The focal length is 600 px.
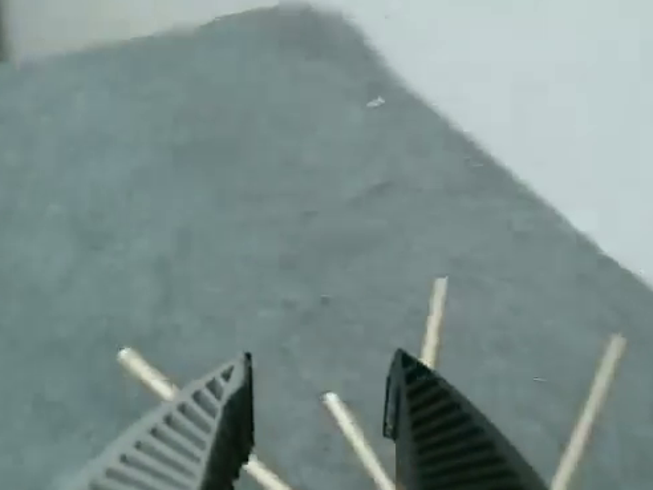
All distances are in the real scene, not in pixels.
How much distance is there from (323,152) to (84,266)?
0.603 ft

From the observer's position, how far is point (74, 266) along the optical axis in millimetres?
312

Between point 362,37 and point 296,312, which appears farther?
point 362,37

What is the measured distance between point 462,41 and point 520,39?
0.050 metres

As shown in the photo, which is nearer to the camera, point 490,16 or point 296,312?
point 296,312

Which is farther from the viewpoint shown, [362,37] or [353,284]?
[362,37]

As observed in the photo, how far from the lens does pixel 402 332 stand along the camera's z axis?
1.130ft

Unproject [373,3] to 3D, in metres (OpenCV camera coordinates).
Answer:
(0.041, -0.211, 0.539)

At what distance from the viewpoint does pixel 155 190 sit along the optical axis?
0.360 metres

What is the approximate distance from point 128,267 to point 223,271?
0.051 metres

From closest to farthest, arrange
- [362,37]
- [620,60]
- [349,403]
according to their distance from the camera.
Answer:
[349,403] → [620,60] → [362,37]

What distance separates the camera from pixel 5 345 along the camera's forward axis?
274 millimetres

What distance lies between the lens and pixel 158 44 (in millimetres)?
448

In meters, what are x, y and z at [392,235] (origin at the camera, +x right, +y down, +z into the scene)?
(0.043, -0.006, 0.391)

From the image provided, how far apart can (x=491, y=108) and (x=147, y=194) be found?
0.966 ft

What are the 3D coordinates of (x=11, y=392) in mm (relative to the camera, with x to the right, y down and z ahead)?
(-140, 65, 262)

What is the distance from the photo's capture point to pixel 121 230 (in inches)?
13.16

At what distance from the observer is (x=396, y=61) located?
0.550 meters

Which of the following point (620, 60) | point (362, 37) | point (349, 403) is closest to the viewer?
point (349, 403)

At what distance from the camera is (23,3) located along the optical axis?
96.6cm

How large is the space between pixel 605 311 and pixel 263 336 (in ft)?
0.791

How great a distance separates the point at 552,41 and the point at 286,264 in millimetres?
264

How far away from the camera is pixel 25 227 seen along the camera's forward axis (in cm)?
31.8
